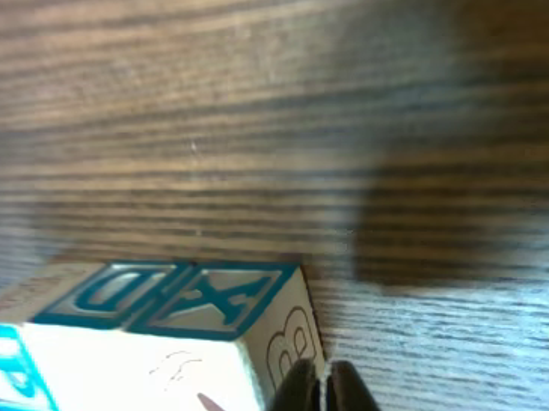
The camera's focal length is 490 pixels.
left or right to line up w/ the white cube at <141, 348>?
It's left for the white cube at <141, 348>.

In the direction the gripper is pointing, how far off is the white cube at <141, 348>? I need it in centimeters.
About 0.7 centimeters, forward only.

